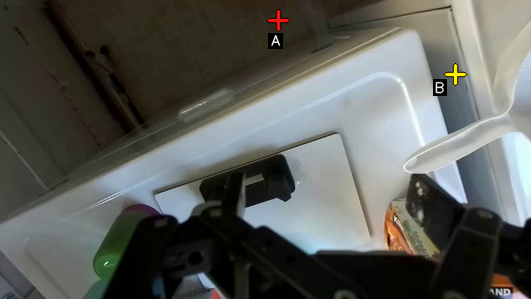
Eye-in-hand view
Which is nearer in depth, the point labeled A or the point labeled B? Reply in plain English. In the comparison between the point labeled A and the point labeled B, the closer to the camera is the point labeled B.
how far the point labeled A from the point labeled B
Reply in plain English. The segment joining the point labeled A and the point labeled B has a length of 34.4 inches.
